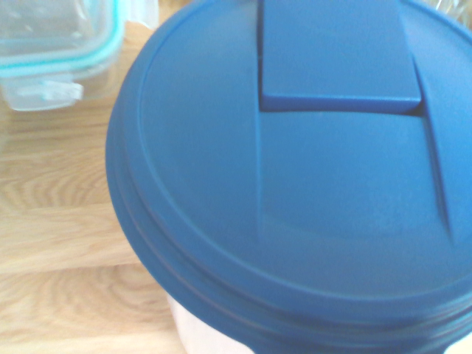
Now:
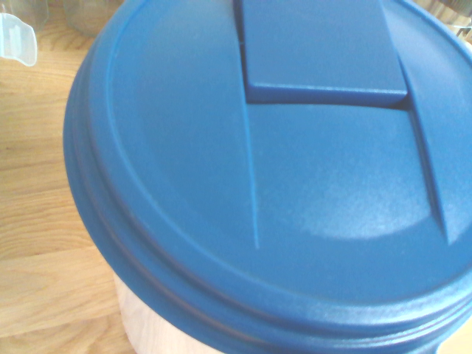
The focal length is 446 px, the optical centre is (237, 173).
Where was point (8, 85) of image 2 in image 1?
[133, 44]
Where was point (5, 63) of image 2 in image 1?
[131, 23]
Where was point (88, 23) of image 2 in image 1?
out of view
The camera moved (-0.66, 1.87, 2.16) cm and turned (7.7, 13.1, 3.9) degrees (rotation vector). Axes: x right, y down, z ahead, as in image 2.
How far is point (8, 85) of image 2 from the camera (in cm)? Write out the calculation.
In image 1: (133, 44)
Lens distortion: small
With the camera's turn undone = (133, 44) rotated by (-7.7, -13.1, -3.9) degrees = (15, 110)
Parallax in y = 110 - 85 = 25 px
Pixels from centre = 110 - 173 = -63 px
Depth = (focal length * move down - pixels from centre * move ahead) / parallax = (446 * 1.87 - (-63) * 2.16) / 25 = (834.02 - (-136.08)) / 25 = 970.1 / 25 = 38.8 cm
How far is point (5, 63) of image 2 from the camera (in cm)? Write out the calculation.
In image 1: (131, 23)
Lens distortion: small
With the camera's turn undone = (131, 23) rotated by (-7.7, -13.1, -3.9) degrees = (12, 89)
Parallax in y = 89 - 63 = 26 px
Pixels from centre = 89 - 173 = -84 px
Depth = (focal length * move down - pixels from centre * move ahead) / parallax = (446 * 1.87 - (-84) * 2.16) / 26 = (834.02 - (-181.44)) / 26 = 1015.46 / 26 = 39.1 cm
